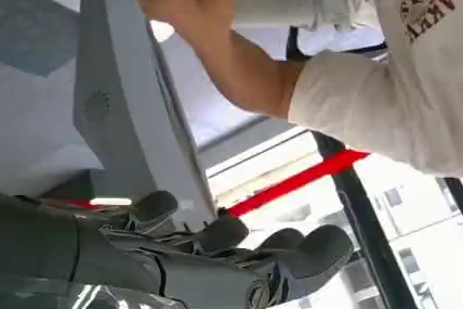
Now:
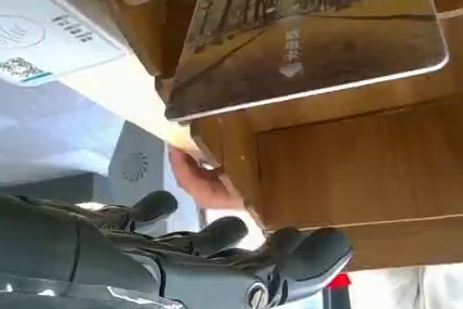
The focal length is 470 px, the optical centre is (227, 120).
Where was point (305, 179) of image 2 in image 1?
out of view
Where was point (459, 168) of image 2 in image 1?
out of view
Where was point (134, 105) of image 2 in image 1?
out of view
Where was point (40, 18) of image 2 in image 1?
out of view
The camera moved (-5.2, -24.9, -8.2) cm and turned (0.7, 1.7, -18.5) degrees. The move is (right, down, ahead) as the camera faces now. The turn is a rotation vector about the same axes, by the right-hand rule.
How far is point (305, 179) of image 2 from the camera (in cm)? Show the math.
Same point in image 1: out of view, so can't triangulate
Estimated depth ≈ 22.7 cm
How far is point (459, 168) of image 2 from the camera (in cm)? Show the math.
Same point in image 1: out of view, so can't triangulate
Estimated depth ≈ 20.3 cm
